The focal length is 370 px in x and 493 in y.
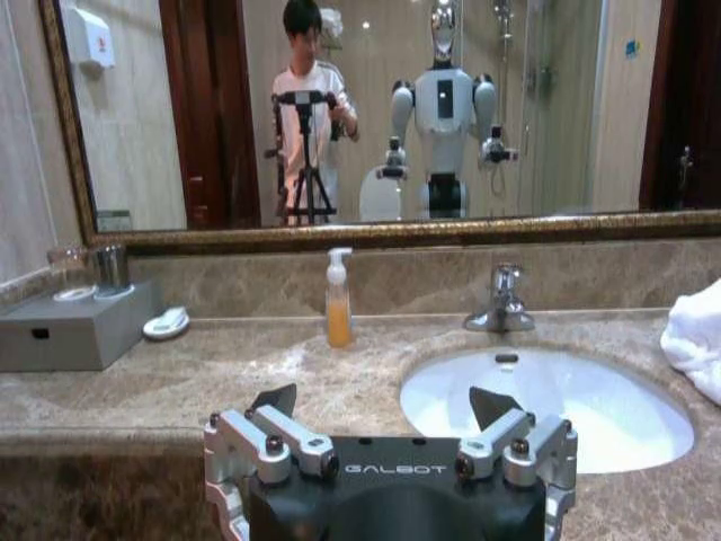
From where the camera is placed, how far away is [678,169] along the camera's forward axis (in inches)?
64.61

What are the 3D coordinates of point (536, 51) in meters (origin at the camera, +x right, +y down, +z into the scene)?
(1.292, -1.252, 2.646)

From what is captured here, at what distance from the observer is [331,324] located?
751 millimetres

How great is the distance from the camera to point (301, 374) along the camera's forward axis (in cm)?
66.4

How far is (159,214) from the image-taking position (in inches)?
48.69

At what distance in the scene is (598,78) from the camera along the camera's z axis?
208.7 centimetres

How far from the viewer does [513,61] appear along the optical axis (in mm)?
2685

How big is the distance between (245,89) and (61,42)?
3.736 ft

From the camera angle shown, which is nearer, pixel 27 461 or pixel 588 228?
pixel 27 461

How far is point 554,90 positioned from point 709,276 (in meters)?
2.092

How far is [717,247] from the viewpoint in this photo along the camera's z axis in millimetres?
776

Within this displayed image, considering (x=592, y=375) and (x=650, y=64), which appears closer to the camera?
(x=592, y=375)

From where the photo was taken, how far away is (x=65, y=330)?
70.0 centimetres

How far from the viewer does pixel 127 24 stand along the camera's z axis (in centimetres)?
112.2

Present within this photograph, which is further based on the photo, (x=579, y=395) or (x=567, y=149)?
(x=567, y=149)

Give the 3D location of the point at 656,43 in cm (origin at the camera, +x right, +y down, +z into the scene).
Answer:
(138.8, -83.0, 168.4)

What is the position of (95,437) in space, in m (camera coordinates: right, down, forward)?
(-0.412, 0.184, 0.568)

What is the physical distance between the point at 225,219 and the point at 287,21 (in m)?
0.756

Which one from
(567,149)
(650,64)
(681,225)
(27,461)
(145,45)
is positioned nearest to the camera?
(27,461)

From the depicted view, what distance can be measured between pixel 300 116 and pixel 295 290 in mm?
1037

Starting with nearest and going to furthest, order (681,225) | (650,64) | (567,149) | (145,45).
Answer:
(681,225)
(145,45)
(650,64)
(567,149)

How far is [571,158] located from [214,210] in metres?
2.229

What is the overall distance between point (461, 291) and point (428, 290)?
0.075 meters
